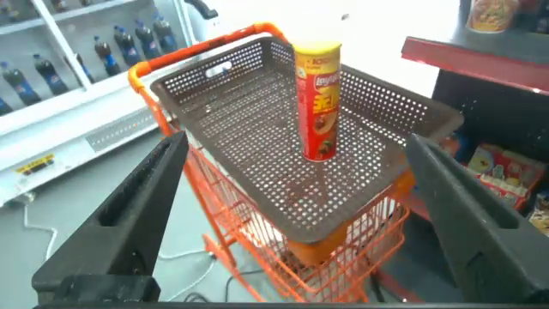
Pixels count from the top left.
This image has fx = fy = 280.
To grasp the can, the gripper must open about 0.062 metres.
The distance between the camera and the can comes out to 0.419 metres.
